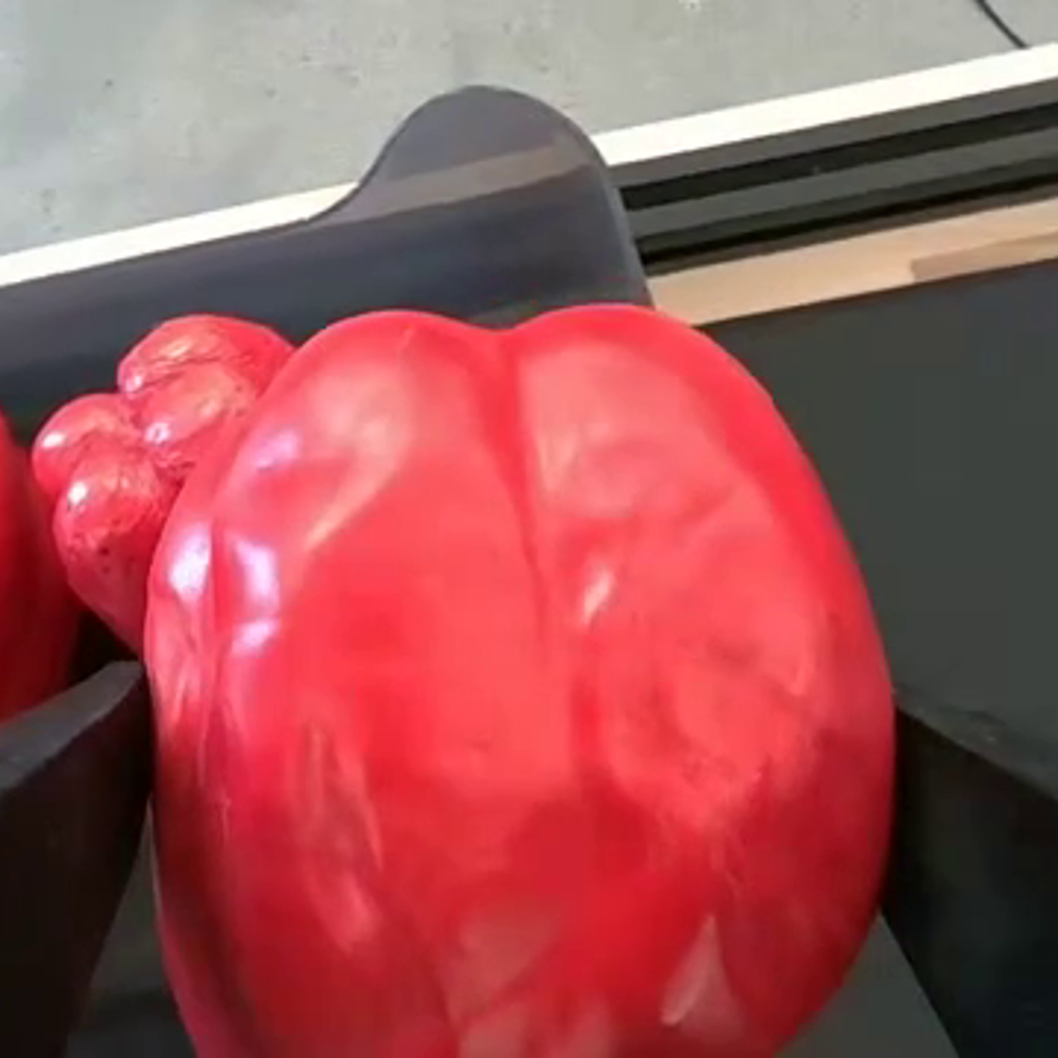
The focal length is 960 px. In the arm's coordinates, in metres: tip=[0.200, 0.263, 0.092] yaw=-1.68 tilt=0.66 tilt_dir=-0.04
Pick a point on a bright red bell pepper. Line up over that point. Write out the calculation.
Bright red bell pepper: pixel (530, 648)
Where the gripper would land: (493, 705)
Gap right in the picture ~ 0.003 m
Gap up in the picture ~ 0.000 m
Picture right, in the arm's axes = (cos(yaw), sin(yaw)) = (cos(-1.68), sin(-1.68)) = (-0.109, -0.994)
Picture up, in the arm's axes = (-sin(yaw), cos(yaw)) = (0.994, -0.109)
Move = gap right * picture right + gap up * picture up = 0.003 * (-0.109, -0.994) + 0.000 * (0.994, -0.109) = (0.000, -0.003) m
Target = tip + move = (0.200, 0.263) + (0.000, -0.003) = (0.200, 0.260) m
Length of the move = sqrt(0.000**2 + (-0.003)**2) = 0.003 m
Lined up before the move (within 0.02 m)? 0.003 < 0.02, so yes
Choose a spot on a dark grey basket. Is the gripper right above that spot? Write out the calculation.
Dark grey basket: pixel (471, 177)
Where the gripper would land: (493, 705)
Gap right in the picture ~ 0.000 m
Gap up in the picture ~ 0.090 m
Picture right, in the arm's axes = (cos(yaw), sin(yaw)) = (cos(-1.68), sin(-1.68)) = (-0.109, -0.994)
Picture up, in the arm's axes = (-sin(yaw), cos(yaw)) = (0.994, -0.109)
Move = gap right * picture right + gap up * picture up = 0.000 * (-0.109, -0.994) + 0.090 * (0.994, -0.109) = (0.089, -0.010) m
Target = tip + move = (0.200, 0.263) + (0.089, -0.010) = (0.289, 0.253) m
Length of the move = sqrt(0.089**2 + (-0.010)**2) = 0.090 m
Lined up (within 0.02 m)? 0.090 >= 0.02, so no
